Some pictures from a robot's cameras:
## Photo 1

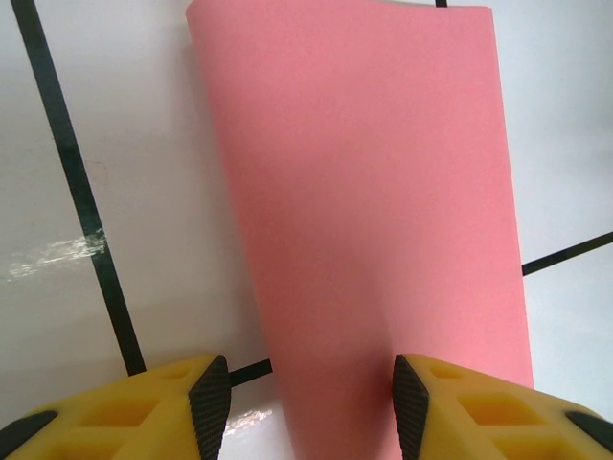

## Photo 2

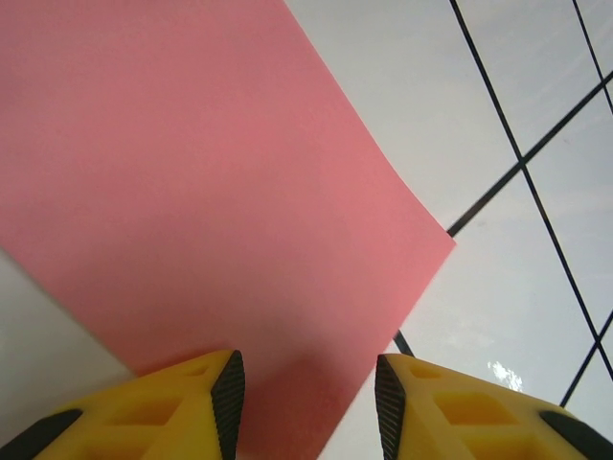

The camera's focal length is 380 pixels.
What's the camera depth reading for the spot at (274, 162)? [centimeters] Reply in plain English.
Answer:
The spot at (274, 162) appears at a camera distance of 10.6 cm.
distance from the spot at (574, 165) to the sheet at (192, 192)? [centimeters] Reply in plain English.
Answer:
The distance separating the spot at (574, 165) and the sheet at (192, 192) is roughly 19.0 cm.
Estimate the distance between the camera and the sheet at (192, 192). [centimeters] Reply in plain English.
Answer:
The range from the camera to the sheet at (192, 192) is 9.4 cm.
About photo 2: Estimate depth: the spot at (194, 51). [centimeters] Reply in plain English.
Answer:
The depth of the spot at (194, 51) is 9.7 cm.
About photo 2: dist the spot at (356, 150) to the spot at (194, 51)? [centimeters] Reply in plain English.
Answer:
The spot at (194, 51) lies at a distance from the spot at (356, 150) of about 5.5 cm.
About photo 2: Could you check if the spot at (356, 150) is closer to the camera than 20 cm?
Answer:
yes
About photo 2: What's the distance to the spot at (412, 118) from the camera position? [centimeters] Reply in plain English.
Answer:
The spot at (412, 118) lies at roughly 13.4 cm from the camera.
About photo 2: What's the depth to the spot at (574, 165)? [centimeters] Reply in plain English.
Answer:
The spot at (574, 165) has a depth from the camera of 18.8 cm.
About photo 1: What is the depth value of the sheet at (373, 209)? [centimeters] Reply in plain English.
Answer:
The distance between the camera and the sheet at (373, 209) comes out to 9.2 cm.
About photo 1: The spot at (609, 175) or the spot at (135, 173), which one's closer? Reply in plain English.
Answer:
When the spot at (135, 173) and the spot at (609, 175) are compared by distance to the camera, the closer is the spot at (135, 173).
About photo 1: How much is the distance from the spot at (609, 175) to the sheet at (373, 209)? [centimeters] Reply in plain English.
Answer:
Measured point to point, the spot at (609, 175) and the sheet at (373, 209) are 10.3 cm apart.
